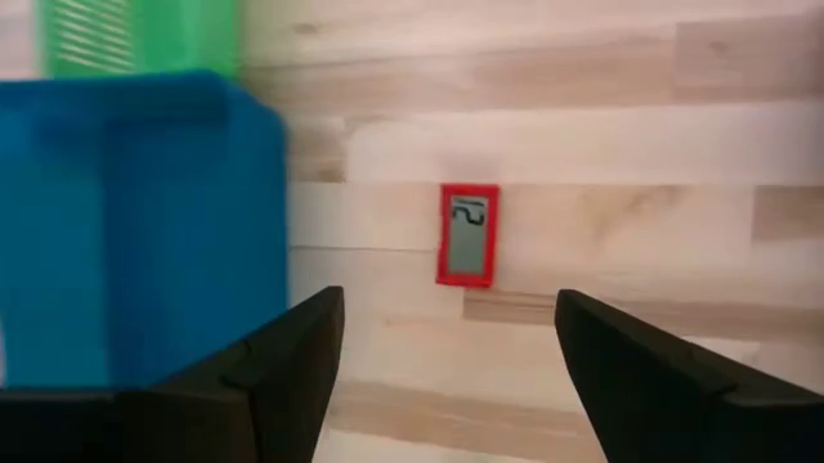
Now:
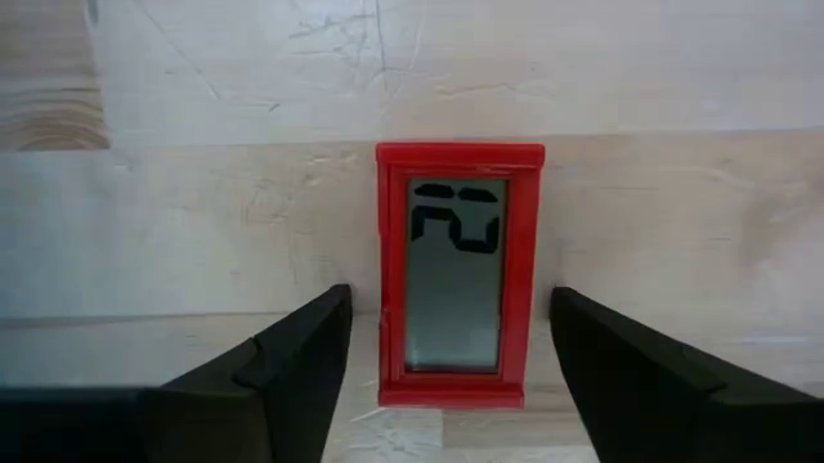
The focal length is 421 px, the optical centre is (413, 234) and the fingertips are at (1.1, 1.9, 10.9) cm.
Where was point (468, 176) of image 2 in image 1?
[472, 196]
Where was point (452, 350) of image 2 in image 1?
[466, 266]
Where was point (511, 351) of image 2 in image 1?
[488, 268]
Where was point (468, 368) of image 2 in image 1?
[475, 276]
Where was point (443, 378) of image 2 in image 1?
[462, 276]
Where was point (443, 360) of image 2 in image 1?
[463, 270]
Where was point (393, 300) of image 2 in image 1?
[445, 243]
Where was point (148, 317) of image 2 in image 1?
[362, 248]
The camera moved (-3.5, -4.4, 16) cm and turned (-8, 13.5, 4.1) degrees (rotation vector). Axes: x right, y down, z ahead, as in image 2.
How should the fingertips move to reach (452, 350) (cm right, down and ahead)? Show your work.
In image 1: (466, 266)
Lens distortion: small
Without the rotation = (466, 266) rotated by (8, -13.5, -4.1) degrees = (366, 207)
Shift in y = 207 − 350 = -143 px
Pixels from centre = 207 − 234 = -27 px
Depth = (focal length × move down − pixels from centre × move ahead) ÷ shift = (421 × (-4.4) − (-27) × 16) ÷ (-143) = (-1852.4 − (-432)) ÷ (-143) = -1420.4 ÷ (-143) = 9.9 cm
Right of the camera = (x − centre x) × depth ÷ focal length = (452 − 413) × 9.9 ÷ 421 = 0.9 cm
Down from the camera = (y − centre y) × depth ÷ focal length = (350 − 234) × 9.9 ÷ 421 = 2.7 cm
From the fingertips = (right, down, depth) − fingertips = (0.9, 2.7, 9.9) − (1.1, 1.9, 10.9) = (-0.2, 0.8, -1.0) cm
Would closing now pinch that exact spot? yes
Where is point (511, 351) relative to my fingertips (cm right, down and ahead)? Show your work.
In image 1: (488, 268)
Lens distortion: small
Without the rotation = (488, 268) rotated by (8, -13.5, -4.1) degrees = (388, 207)
Shift in y = 207 − 351 = -144 px
Pixels from centre = 207 − 234 = -27 px
Depth = (focal length × move down − pixels from centre × move ahead) ÷ shift = (421 × (-4.4) − (-27) × 16) ÷ (-144) = (-1852.4 − (-432)) ÷ (-144) = -1420.4 ÷ (-144) = 9.9 cm
Right of the camera = (x − centre x) × depth ÷ focal length = (511 − 413) × 9.9 ÷ 421 = 2.3 cm
Down from the camera = (y − centre y) × depth ÷ focal length = (351 − 234) × 9.9 ÷ 421 = 2.8 cm
From the fingertips = (right, down, depth) − fingertips = (2.3, 2.8, 9.9) − (1.1, 1.9, 10.9) = (1.2, 0.9, -1.0) cm
Would closing now pinch that exact spot? yes
